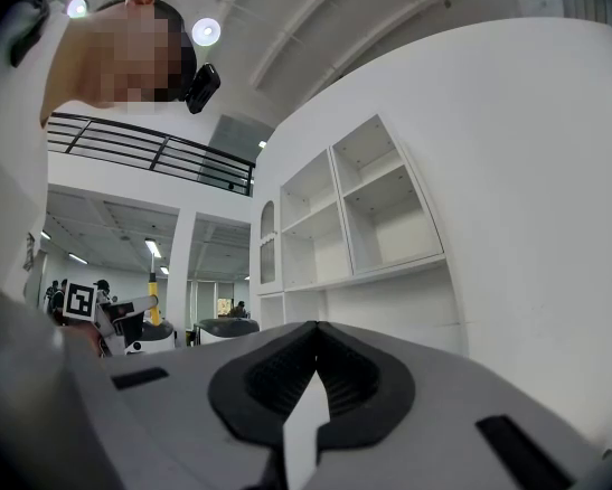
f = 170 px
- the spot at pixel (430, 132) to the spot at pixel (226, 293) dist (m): 7.714
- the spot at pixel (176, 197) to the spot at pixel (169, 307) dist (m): 1.324
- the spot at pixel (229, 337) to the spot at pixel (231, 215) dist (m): 1.615
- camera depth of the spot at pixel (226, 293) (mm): 6695
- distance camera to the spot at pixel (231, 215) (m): 2.253
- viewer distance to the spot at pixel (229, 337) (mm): 1194
